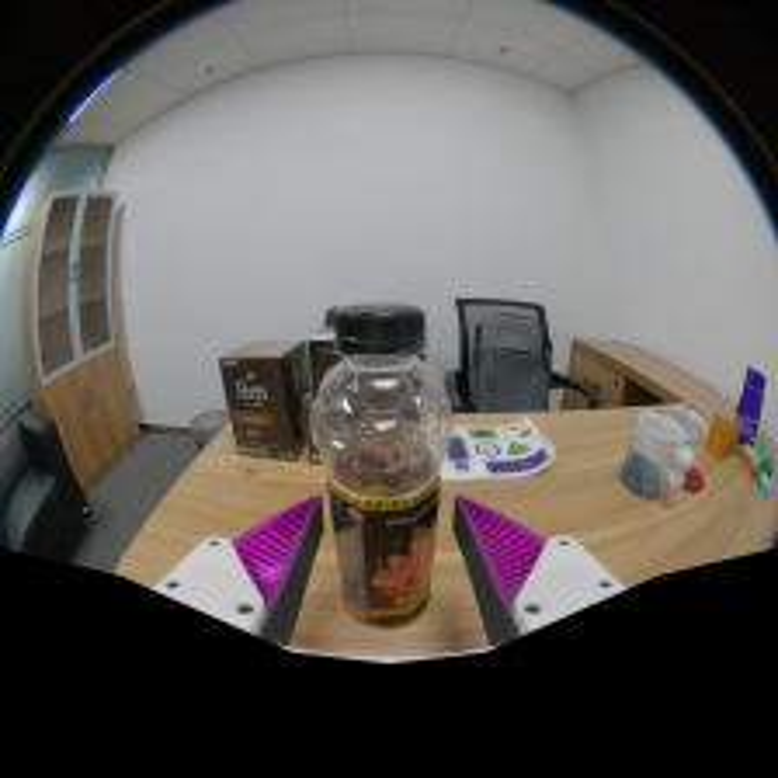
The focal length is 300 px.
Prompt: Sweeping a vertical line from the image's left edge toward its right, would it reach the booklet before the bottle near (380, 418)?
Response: No.

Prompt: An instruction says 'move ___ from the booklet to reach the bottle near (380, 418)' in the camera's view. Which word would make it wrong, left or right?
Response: Right.

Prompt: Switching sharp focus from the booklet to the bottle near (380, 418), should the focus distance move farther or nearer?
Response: Nearer.

